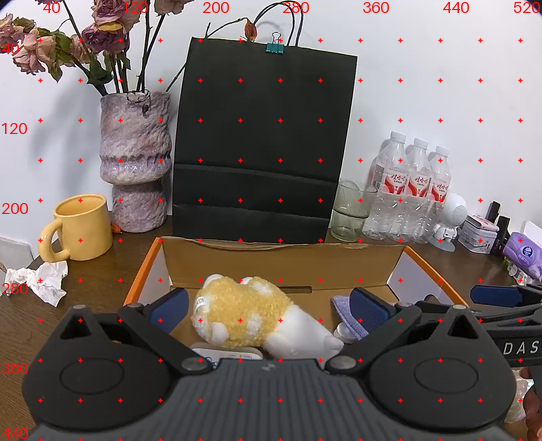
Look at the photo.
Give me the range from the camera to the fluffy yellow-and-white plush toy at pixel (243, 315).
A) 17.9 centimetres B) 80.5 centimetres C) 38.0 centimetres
A
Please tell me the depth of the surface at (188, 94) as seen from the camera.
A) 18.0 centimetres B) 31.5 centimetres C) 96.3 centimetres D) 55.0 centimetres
B
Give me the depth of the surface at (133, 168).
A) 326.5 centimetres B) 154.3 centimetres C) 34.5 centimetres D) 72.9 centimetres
C
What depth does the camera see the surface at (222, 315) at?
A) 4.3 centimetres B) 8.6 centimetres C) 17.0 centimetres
C
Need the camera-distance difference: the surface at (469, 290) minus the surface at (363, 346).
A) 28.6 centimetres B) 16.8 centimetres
A
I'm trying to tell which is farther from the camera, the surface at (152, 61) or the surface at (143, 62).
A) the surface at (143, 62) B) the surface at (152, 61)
B
